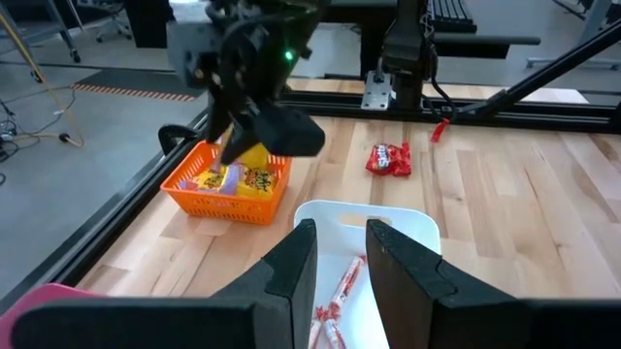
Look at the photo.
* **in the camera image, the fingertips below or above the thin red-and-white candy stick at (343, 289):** above
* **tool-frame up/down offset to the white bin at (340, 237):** down: 12 centimeters
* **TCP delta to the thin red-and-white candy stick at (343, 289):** right: 2 centimeters, down: 16 centimeters, forward: 17 centimeters
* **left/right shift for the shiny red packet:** right: 10 centimeters
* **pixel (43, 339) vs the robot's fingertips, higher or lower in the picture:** lower
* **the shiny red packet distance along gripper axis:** 36 centimeters
